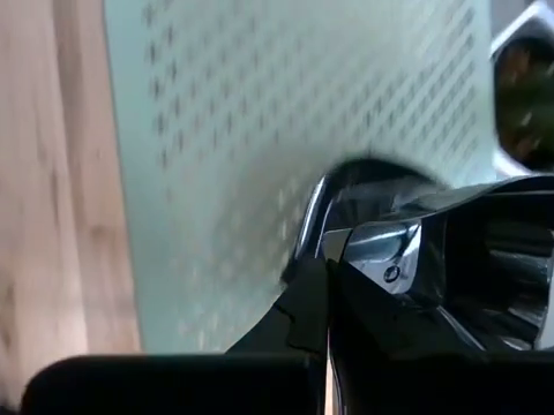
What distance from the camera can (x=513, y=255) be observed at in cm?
12.7

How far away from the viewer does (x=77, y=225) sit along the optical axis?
0.295m

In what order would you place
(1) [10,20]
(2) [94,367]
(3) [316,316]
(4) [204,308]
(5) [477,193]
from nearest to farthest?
1. (2) [94,367]
2. (3) [316,316]
3. (5) [477,193]
4. (4) [204,308]
5. (1) [10,20]

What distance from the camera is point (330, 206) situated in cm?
19.1

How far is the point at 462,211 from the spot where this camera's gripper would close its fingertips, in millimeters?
56

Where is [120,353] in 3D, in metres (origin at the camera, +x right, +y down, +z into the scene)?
(-0.129, 0.121, 0.313)

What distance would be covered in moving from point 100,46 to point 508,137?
1.059ft

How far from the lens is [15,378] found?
0.934ft

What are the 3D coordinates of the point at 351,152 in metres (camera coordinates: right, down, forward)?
(0.042, -0.031, 0.207)

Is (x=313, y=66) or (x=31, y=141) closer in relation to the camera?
(x=313, y=66)

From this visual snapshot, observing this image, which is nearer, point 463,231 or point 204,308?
point 463,231

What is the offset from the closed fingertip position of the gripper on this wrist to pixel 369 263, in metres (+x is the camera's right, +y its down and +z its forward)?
(0.016, 0.001, 0.018)

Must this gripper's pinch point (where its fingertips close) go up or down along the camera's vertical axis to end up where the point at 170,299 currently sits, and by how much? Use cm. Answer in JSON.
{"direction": "down", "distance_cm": 2.4}

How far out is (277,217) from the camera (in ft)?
0.629

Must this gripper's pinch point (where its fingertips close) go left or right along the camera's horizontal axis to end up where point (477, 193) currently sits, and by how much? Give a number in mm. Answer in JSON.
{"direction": "right", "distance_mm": 52}

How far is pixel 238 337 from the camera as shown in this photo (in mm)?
188

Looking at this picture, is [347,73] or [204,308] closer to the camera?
[204,308]

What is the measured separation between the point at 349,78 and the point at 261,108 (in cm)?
5.6

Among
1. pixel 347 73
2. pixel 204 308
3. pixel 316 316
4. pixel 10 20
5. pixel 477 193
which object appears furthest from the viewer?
pixel 10 20

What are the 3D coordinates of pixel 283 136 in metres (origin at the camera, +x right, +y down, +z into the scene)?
(0.004, -0.036, 0.191)

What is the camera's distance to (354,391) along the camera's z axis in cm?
7.5

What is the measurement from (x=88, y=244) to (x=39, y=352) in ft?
0.286

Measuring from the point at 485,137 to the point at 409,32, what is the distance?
0.286ft

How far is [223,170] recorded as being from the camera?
18.1 cm

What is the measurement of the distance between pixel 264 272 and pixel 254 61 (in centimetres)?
10.5

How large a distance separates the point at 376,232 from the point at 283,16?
5.09 inches

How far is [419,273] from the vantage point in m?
0.132
